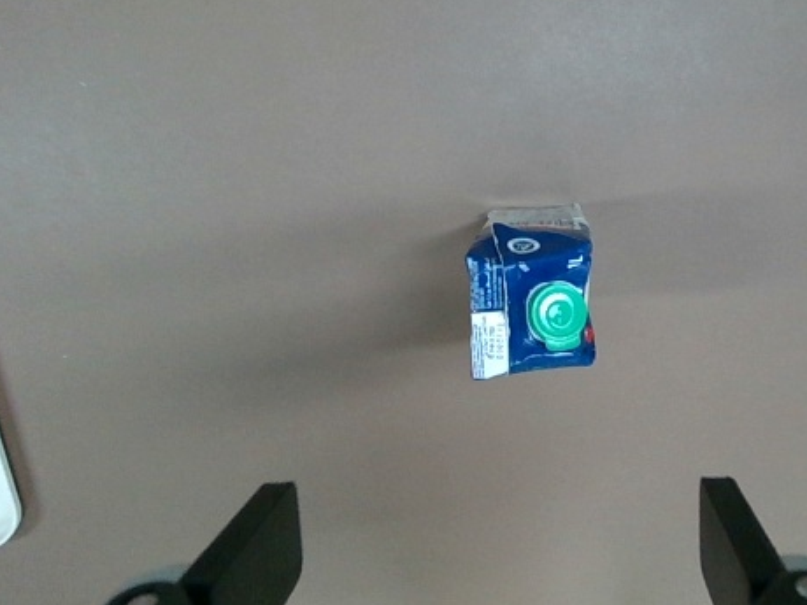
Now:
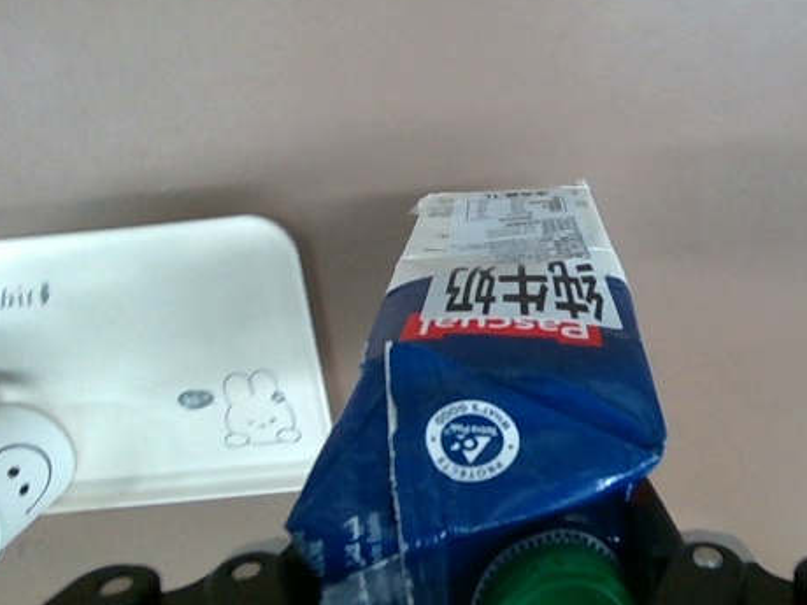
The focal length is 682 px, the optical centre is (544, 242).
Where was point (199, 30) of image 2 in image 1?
out of view
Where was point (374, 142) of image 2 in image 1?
[34, 230]
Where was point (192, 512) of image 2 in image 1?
out of view
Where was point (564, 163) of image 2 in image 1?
[201, 242]
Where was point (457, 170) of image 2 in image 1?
[109, 252]
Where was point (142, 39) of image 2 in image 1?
out of view
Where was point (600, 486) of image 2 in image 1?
moved
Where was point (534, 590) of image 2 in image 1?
moved
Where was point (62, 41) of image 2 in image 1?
out of view
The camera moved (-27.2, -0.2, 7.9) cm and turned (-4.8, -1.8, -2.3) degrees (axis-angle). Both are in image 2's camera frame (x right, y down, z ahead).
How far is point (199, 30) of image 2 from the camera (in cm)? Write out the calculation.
Match in image 1: out of view, so can't triangulate
Estimated depth: about 44.5 cm
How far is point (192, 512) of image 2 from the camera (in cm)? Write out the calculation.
Match in image 1: out of view, so can't triangulate
Estimated depth: about 54.9 cm
